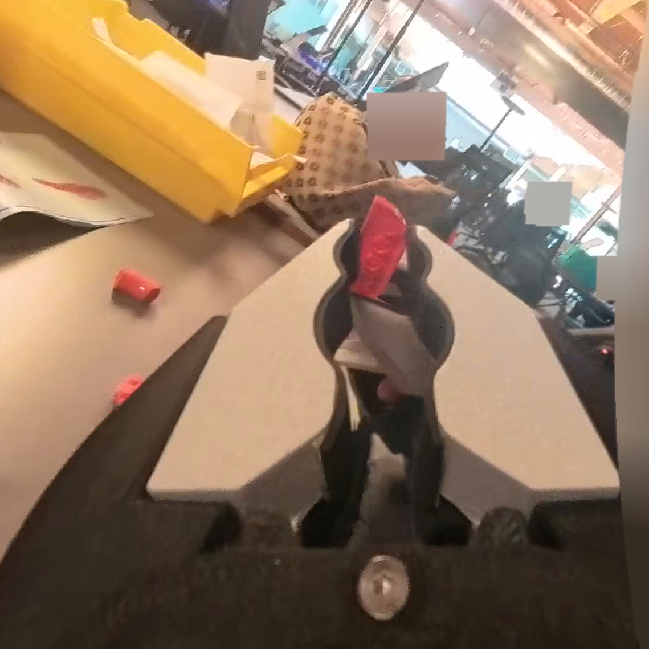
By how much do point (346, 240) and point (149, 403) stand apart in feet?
0.204

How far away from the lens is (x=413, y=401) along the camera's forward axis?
0.679 ft

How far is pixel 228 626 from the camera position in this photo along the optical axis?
0.053 metres

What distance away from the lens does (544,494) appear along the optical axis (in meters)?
0.063

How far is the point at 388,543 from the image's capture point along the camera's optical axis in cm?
29.7

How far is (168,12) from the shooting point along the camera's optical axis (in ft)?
11.207

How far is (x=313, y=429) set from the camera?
75 mm

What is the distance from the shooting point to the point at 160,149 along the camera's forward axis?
0.467 m

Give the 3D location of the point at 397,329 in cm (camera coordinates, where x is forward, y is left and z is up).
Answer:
(17.1, -2.9, -0.1)

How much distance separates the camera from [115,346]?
301mm

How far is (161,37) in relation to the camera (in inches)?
23.55

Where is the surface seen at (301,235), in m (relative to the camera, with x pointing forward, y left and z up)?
(0.630, 0.025, 0.127)

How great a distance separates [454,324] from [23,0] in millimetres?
527

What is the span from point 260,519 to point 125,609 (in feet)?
0.053

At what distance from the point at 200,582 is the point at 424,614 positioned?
0.080 feet

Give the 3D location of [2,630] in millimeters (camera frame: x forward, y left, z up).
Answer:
(60, 34, -32)
